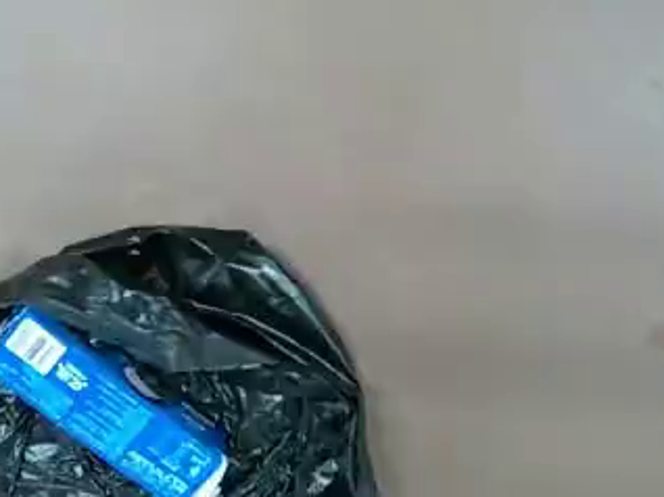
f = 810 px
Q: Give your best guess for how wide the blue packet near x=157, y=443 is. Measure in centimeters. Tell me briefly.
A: The blue packet near x=157, y=443 measures 6 centimeters across.
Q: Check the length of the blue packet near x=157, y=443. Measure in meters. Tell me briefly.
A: The longest side of the blue packet near x=157, y=443 is approximately 0.19 meters.
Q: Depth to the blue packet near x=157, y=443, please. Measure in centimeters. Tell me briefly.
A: The blue packet near x=157, y=443 sits 57 centimeters from the camera.
